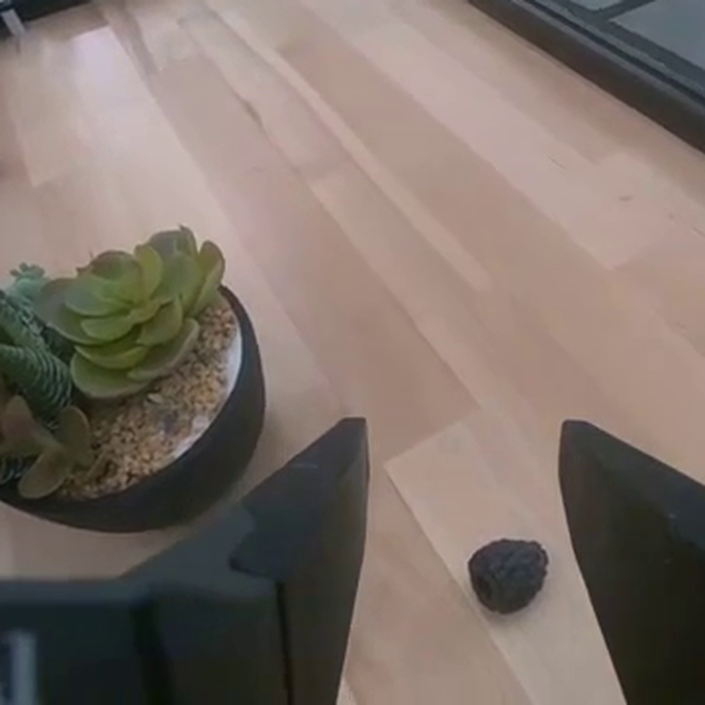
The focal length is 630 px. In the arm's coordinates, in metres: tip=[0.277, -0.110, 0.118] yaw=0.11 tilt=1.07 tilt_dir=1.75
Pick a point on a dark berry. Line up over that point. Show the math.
Dark berry: pixel (512, 561)
Going straight down, the gripper lands at: (488, 662)
Error right in the picture ~ 0.010 m
Error up in the picture ~ 0.027 m
Picture right, in the arm's axes = (cos(yaw), sin(yaw)) = (cos(0.11), sin(0.11)) = (0.994, 0.110)
Picture up, in the arm's axes = (-sin(yaw), cos(yaw)) = (-0.110, 0.994)
Move = error right * picture right + error up * picture up = 0.010 * (0.994, 0.110) + 0.027 * (-0.110, 0.994) = (0.007, 0.028) m
Target = tip + move = (0.277, -0.110) + (0.007, 0.028) = (0.284, -0.082) m
Length of the move = sqrt(0.007**2 + 0.028**2) = 0.029 m
Lined up to begin with (within 0.02 m)? 0.029 >= 0.02, so no
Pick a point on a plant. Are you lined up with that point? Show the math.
Plant: pixel (124, 310)
Going straight down, the gripper lands at: (488, 662)
Error right in the picture ~ -0.114 m
Error up in the picture ~ 0.091 m
Picture right, in the arm's axes = (cos(yaw), sin(yaw)) = (cos(0.11), sin(0.11)) = (0.994, 0.110)
Picture up, in the arm's axes = (-sin(yaw), cos(yaw)) = (-0.110, 0.994)
Move = error right * picture right + error up * picture up = -0.114 * (0.994, 0.110) + 0.091 * (-0.110, 0.994) = (-0.123, 0.078) m
Target = tip + move = (0.277, -0.110) + (-0.123, 0.078) = (0.154, -0.032) m
Length of the move = sqrt((-0.123)**2 + 0.078**2) = 0.146 m
Lined up (within 0.02 m)? 0.146 >= 0.02, so no
